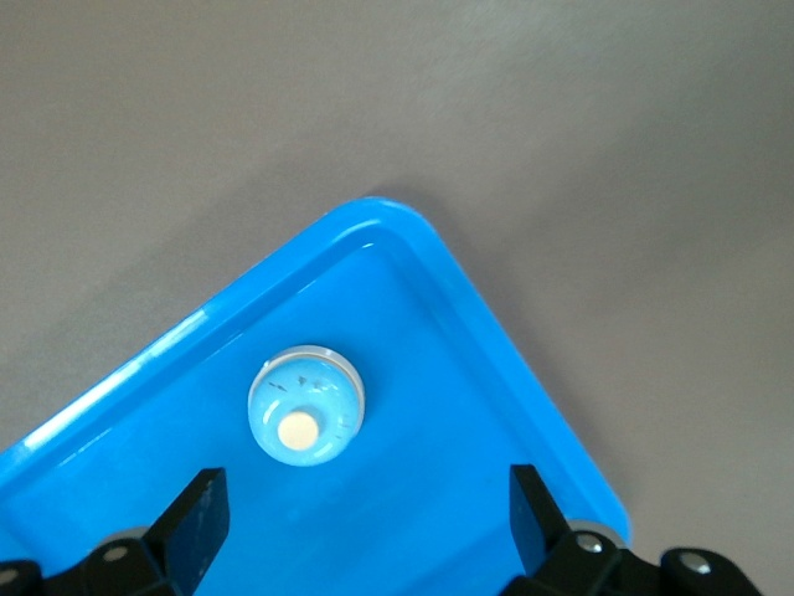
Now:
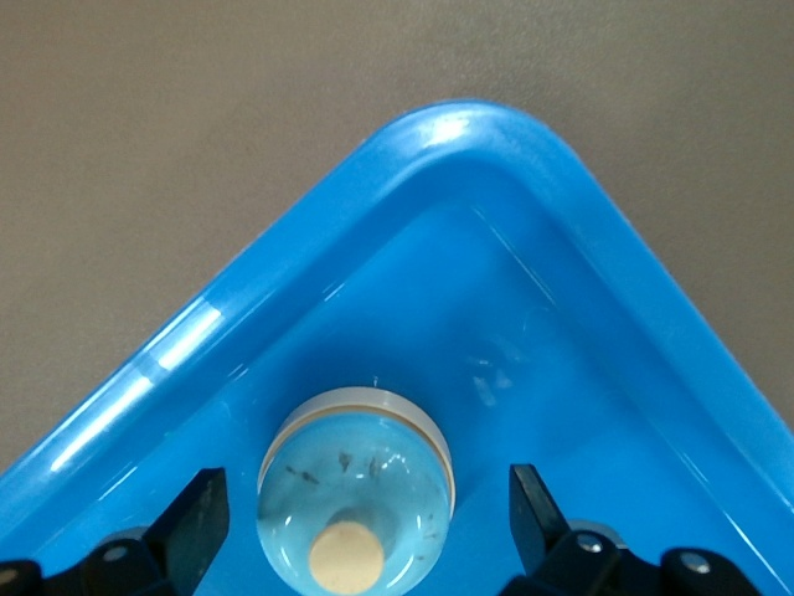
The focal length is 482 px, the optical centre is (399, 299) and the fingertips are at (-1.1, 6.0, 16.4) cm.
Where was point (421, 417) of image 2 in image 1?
[346, 364]
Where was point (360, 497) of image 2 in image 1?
[308, 401]
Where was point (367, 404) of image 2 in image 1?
[317, 354]
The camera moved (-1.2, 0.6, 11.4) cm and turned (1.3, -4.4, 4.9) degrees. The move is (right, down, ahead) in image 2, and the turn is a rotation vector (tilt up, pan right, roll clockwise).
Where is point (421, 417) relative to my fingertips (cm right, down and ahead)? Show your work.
In image 1: (346, 364)
Lens distortion: small
With the camera's turn undone = (346, 364) rotated by (-1.3, 4.4, -4.9) degrees = (389, 378)
Disparity in y = 378 - 417 = -39 px
Pixels from centre = 378 - 299 = 79 px
Depth = (focal length * move down - pixels from centre * move ahead) / disparity = (482 * 0.6 - 79 * 11.4) / (-39) = (289.2 - 900.6) / (-39) = -611.4 / (-39) = 15.7 cm
Right of the camera = (x - centre x) * depth / focal length = (421 - 399) * 15.7 / 482 = 0.7 cm
Down from the camera = (y - centre y) * depth / focal length = (417 - 299) * 15.7 / 482 = 3.8 cm
From the fingertips = (right, down, depth) - fingertips = (0.7, 3.8, 15.7) - (-1.1, 6.0, 16.4) = (1.8, -2.2, -0.7) cm
Is that point where the fingertips would close? no
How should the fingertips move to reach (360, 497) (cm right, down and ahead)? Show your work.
In image 1: (308, 401)
Lens distortion: small
With the camera's turn undone = (308, 401) rotated by (-1.3, 4.4, -4.9) degrees = (355, 417)
Disparity in y = 417 - 497 = -80 px
Pixels from centre = 417 - 299 = 118 px
Depth = (focal length * move down - pixels from centre * move ahead) / disparity = (482 * 0.6 - 118 * 11.4) / (-80) = (289.2 - 1345.2) / (-80) = -1056 / (-80) = 13.2 cm
Right of the camera = (x - centre x) * depth / focal length = (360 - 399) * 13.2 / 482 = -1.1 cm
Down from the camera = (y - centre y) * depth / focal length = (497 - 299) * 13.2 / 482 = 5.4 cm
From the fingertips = (right, down, depth) - fingertips = (-1.1, 5.4, 13.2) - (-1.1, 6.0, 16.4) = (0.0, -0.6, -3.2) cm
Is that point where the fingertips would close? maybe
